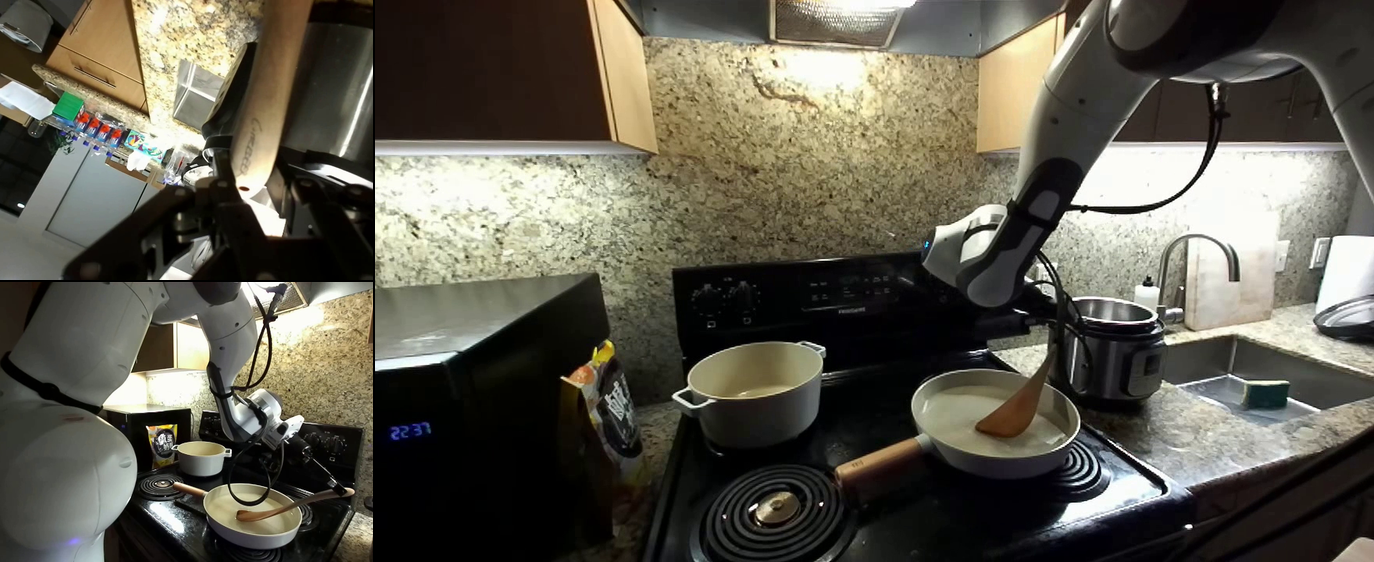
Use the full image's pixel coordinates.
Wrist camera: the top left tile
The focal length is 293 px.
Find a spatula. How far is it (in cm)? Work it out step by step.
Pixel: (269, 92)
Endpoints: (245, 91), (288, 101)
Apparent size = sqrt((288 - 245)**2 + (101 - 91)**2) = 44 px
Real size ~ 2.2 cm
Depth = focal length * real size / apparent size = 293 * 2.2 / 44 = 14.7 cm
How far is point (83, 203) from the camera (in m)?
4.942
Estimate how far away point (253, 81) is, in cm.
15.2
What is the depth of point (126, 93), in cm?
132.1
